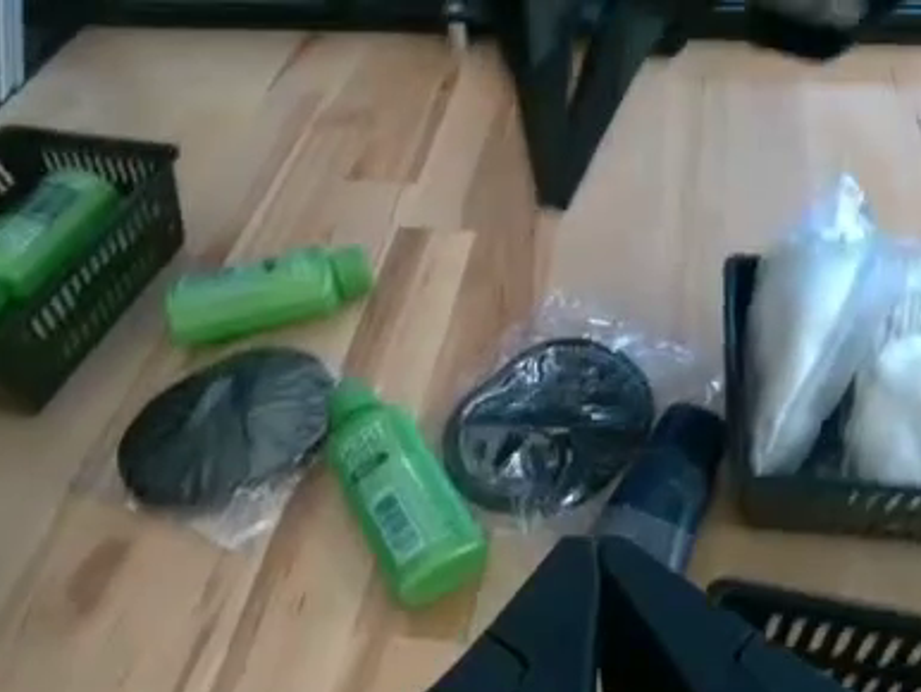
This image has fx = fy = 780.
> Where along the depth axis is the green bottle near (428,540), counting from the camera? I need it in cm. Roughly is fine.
It's roughly 28 centimeters from the lens.
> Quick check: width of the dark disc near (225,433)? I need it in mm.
It's about 97 millimeters across.
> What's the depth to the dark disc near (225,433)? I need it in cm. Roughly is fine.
The camera is 33 centimeters from the dark disc near (225,433).
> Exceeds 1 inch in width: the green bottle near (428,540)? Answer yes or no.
yes
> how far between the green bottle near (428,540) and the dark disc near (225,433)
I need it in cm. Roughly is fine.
Roughly 12 centimeters in a straight line.
